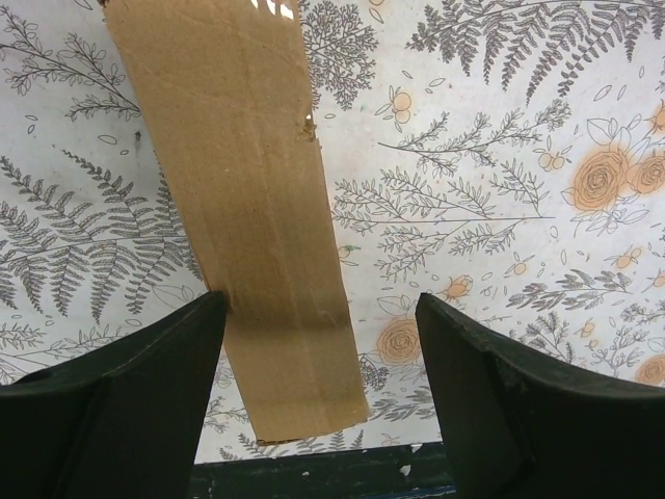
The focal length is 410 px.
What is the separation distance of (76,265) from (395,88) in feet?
0.661

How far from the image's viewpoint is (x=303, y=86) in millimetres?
124

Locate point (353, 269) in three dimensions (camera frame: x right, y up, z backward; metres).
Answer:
(0.019, -0.011, -0.262)

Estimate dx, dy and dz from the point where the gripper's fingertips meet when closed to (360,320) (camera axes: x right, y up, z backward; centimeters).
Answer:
(2.6, -2.8, -13.1)

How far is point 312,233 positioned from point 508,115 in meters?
0.166

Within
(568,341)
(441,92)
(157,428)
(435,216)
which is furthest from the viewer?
(568,341)

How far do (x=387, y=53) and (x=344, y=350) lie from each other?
153 mm

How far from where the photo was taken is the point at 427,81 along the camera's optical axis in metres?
0.222

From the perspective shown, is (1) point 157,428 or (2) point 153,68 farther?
(2) point 153,68

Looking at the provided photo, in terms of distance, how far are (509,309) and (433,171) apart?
130mm

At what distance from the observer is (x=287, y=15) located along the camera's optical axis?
0.116 m

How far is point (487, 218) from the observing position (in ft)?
0.872

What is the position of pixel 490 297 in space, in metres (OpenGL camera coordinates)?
(0.121, -0.032, -0.295)

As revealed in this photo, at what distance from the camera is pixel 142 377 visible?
0.274ft

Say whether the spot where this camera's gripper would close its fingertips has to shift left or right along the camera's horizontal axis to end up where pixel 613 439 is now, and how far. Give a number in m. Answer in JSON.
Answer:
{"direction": "right", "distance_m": 0.039}

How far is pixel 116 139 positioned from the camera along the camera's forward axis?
8.02 inches

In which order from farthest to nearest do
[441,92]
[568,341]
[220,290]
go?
[568,341]
[441,92]
[220,290]

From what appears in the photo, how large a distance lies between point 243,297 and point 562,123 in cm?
22.3

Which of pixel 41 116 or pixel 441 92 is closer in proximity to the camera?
pixel 41 116

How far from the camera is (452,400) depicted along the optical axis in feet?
0.361

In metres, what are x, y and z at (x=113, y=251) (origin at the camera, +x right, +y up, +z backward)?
(-0.118, 0.001, -0.227)

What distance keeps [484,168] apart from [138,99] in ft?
0.662

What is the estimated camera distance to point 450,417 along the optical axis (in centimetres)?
11.2

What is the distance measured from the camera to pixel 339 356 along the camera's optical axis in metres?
0.164

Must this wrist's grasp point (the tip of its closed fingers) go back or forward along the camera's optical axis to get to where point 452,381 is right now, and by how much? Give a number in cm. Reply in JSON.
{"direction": "back", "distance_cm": 4.0}

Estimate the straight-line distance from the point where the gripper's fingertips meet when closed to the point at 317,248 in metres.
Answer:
0.020

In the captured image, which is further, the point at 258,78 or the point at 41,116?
the point at 41,116
